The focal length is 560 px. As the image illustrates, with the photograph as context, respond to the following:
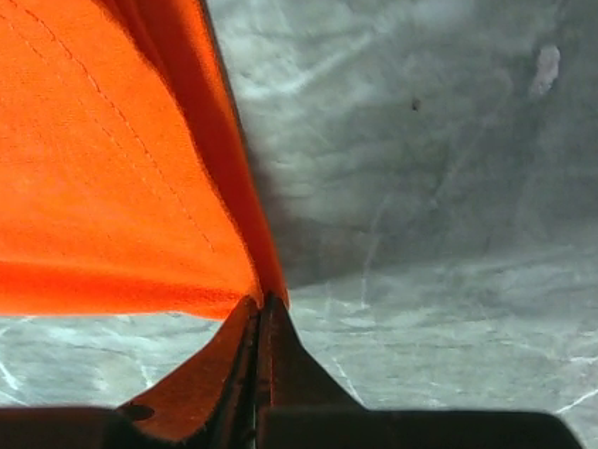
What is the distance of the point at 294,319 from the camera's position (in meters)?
0.17

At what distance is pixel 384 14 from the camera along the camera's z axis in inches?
3.38

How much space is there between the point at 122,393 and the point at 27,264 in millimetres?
123

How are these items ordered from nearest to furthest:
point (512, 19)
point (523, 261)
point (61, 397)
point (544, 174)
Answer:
point (512, 19)
point (544, 174)
point (523, 261)
point (61, 397)

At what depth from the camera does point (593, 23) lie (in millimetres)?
82

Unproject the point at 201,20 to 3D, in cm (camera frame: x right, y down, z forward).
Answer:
(-1.6, -3.3, 9.0)

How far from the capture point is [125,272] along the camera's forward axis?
153 millimetres

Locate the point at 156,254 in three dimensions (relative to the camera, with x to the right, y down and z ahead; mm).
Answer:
(-37, 8, 142)

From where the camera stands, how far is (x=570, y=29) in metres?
0.08

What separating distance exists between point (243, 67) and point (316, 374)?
54 mm

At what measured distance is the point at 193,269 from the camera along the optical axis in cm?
14.7

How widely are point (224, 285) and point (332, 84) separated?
71 mm

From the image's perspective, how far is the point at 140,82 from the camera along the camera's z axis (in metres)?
0.10

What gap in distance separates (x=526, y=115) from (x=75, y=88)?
0.264 feet

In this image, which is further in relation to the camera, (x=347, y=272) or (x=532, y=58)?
(x=347, y=272)

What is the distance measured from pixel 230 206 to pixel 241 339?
0.098 feet

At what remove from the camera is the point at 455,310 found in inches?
5.98

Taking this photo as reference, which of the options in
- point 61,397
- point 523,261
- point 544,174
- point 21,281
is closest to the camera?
point 544,174

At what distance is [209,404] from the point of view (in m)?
0.08

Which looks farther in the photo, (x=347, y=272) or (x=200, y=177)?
(x=347, y=272)

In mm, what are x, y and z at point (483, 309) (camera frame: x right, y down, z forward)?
(49, 23, 149)

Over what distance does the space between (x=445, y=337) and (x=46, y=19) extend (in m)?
0.13

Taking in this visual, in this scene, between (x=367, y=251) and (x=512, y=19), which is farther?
(x=367, y=251)
